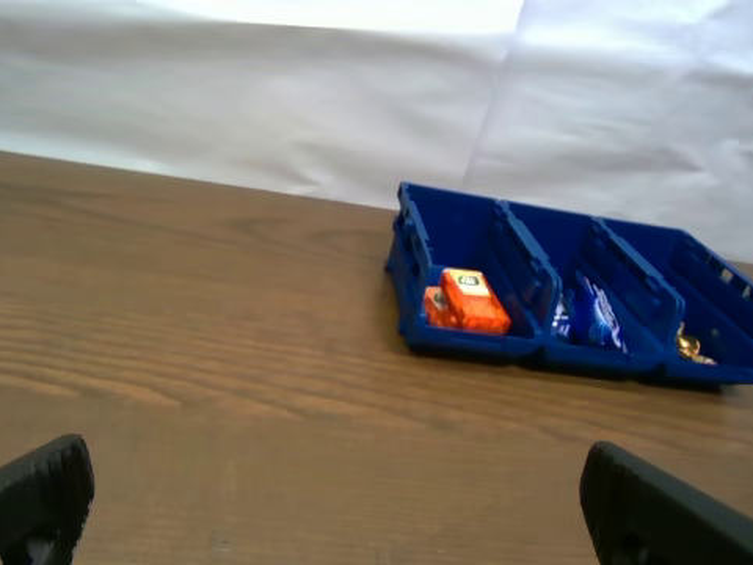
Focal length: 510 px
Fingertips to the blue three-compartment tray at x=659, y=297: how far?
39 centimeters
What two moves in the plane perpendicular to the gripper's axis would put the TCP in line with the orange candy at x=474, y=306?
right: 9 centimeters / down: 11 centimeters
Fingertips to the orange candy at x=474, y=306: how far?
31 centimeters
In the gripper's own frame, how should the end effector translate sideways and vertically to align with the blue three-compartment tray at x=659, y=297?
right: 24 centimeters / down: 11 centimeters
